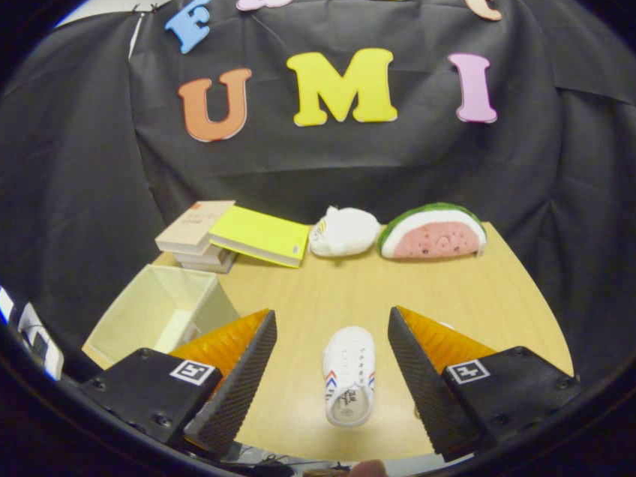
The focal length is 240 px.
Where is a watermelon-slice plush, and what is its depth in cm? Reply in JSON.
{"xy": [433, 231], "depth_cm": 56.9}
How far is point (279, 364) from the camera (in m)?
0.342
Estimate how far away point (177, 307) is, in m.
0.442
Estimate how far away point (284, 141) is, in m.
0.826
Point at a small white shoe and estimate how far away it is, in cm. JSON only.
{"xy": [349, 375], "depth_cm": 26.8}
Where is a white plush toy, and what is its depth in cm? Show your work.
Position in the image: (346, 231)
Opposite edges: (311, 230), (378, 235)
Apparent size = √((378 - 311)² + (235 - 230)²) = 67 px
True size ≈ 18.1 cm
Depth = focal length · true size / apparent size = 240 · 18.1 / 67 = 64.8 cm
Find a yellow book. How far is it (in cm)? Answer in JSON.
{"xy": [262, 236], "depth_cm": 63.9}
